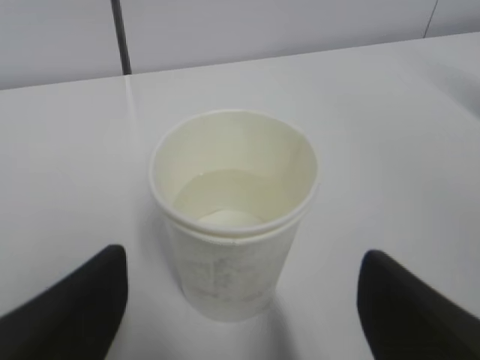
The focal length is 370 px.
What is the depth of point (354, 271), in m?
0.204
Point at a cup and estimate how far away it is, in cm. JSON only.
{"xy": [234, 172], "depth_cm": 19.7}
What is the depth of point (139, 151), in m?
0.278
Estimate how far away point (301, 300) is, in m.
0.189
